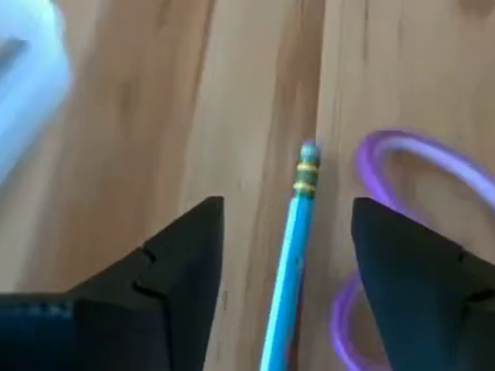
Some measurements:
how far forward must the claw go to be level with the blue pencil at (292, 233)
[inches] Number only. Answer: 0.6
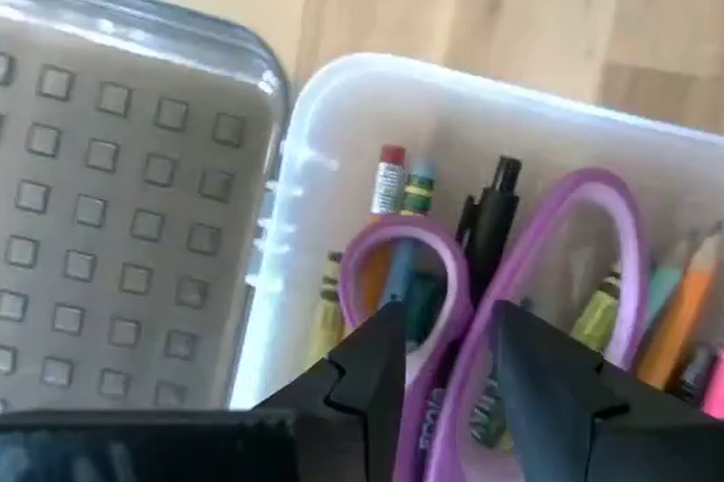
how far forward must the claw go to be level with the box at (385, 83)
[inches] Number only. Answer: 1.8
